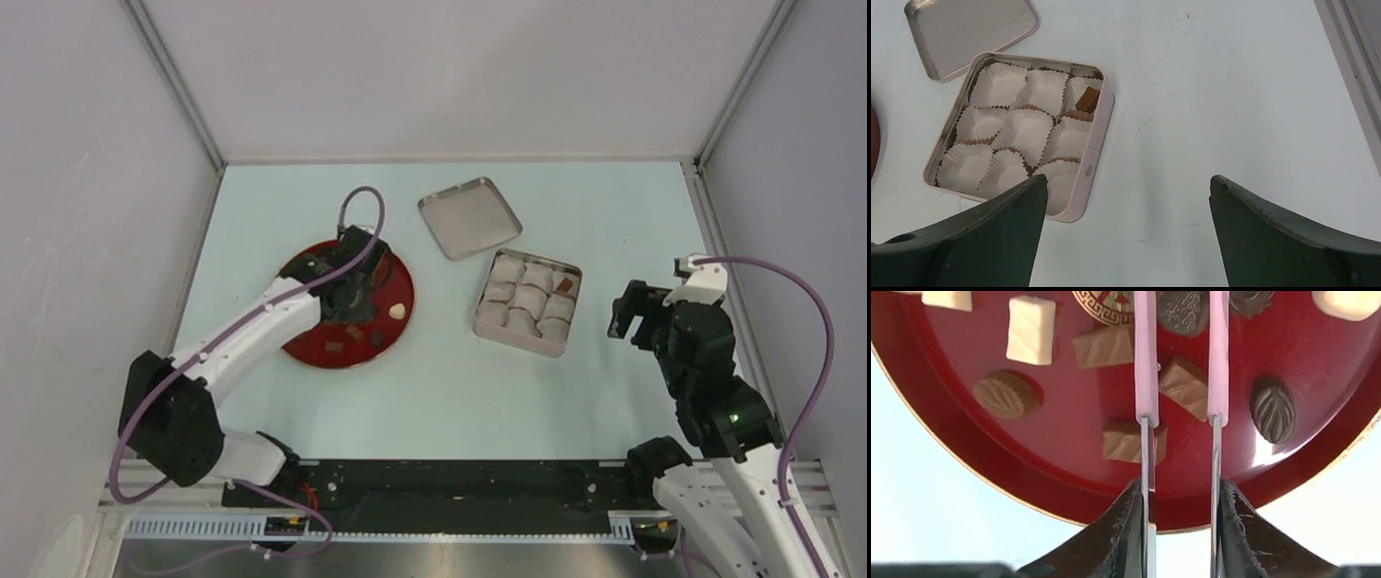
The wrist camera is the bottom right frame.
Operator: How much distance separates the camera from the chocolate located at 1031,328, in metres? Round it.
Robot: It's 0.23 metres away.
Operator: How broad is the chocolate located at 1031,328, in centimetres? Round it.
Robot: Something like 2 centimetres.
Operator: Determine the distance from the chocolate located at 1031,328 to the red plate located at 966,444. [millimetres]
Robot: Straight line: 86 millimetres.
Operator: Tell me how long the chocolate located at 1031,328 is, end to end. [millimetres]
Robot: Best guess, 35 millimetres.
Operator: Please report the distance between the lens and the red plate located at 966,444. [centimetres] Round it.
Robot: It's roughly 26 centimetres from the lens.
